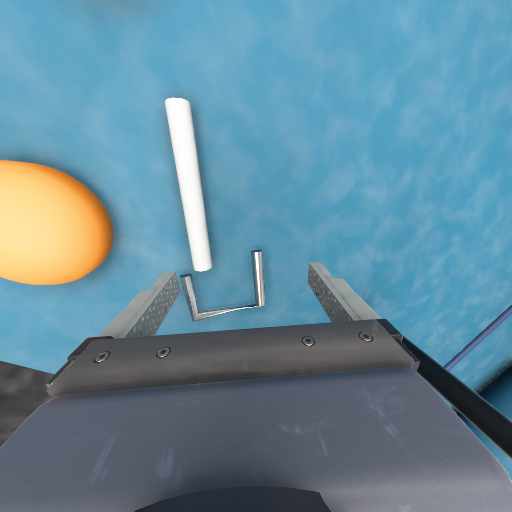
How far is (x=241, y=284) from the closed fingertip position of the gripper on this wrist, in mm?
122

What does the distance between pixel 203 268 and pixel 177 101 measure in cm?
17.4

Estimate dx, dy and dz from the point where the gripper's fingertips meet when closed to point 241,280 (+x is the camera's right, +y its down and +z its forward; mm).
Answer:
(-11, 18, 117)

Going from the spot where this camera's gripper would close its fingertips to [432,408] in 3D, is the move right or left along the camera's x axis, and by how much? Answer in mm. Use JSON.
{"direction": "right", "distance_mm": 53}

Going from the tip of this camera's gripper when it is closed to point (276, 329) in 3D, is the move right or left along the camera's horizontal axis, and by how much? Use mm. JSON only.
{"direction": "right", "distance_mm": 18}

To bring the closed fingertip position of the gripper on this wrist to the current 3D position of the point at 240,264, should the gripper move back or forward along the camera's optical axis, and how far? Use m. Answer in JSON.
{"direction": "forward", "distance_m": 0.108}

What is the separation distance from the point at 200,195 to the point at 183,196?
0.018 m

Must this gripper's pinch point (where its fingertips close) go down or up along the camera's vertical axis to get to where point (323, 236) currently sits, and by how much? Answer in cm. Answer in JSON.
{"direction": "up", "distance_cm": 4.7}

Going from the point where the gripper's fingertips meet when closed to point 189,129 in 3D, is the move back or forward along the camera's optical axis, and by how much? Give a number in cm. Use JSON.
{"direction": "forward", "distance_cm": 2.9}

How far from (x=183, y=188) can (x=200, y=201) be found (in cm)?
2.2

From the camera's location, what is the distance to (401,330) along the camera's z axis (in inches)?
15.89

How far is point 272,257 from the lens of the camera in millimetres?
278

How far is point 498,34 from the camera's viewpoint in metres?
0.238

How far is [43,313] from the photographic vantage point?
236mm

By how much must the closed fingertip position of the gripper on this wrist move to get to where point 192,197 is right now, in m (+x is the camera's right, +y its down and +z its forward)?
(-0.060, -0.083, 0.048)

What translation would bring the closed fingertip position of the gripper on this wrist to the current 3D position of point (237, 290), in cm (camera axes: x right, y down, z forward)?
(-1.7, 3.4, 12.1)

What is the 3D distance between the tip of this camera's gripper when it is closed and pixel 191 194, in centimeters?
11.5

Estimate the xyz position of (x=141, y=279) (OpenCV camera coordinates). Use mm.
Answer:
(-149, 31, 247)

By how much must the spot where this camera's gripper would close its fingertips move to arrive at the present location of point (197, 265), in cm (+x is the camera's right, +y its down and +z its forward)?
(-6.4, -0.6, 7.8)

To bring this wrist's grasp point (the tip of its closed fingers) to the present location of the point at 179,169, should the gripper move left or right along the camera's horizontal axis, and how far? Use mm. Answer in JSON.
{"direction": "left", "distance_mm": 71}
